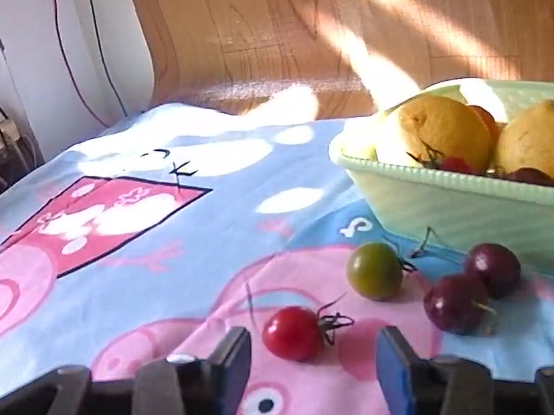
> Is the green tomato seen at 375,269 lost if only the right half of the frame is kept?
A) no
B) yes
A
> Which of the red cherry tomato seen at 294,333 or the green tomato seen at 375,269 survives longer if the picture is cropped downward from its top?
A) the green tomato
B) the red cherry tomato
B
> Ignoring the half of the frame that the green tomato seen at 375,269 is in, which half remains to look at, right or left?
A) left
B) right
A
